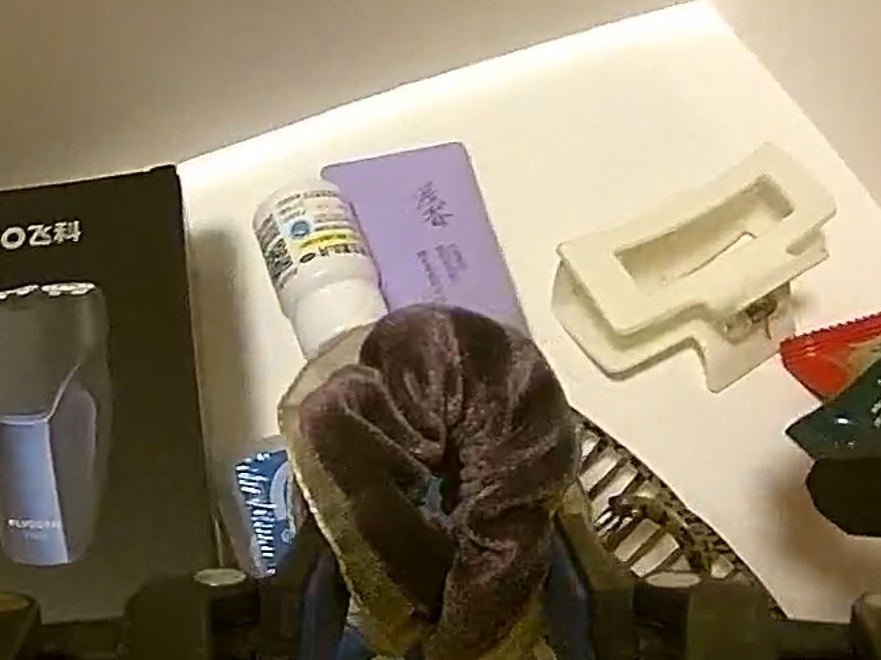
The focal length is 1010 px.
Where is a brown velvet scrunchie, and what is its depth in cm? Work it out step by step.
Position in the image: (437, 451)
Opposite edges: (378, 322), (529, 651)
Size in the image = sqrt((529 - 378)^2 + (651 - 322)^2) = 362 px
True size: about 5.3 cm
Distance = focal length * true size / size in the image = 1010 * 5.3 / 362 = 14.8 cm
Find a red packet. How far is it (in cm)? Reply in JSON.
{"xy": [827, 359], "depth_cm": 28.0}
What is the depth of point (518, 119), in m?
0.327
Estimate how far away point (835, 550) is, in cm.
25.9
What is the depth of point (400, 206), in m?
0.288
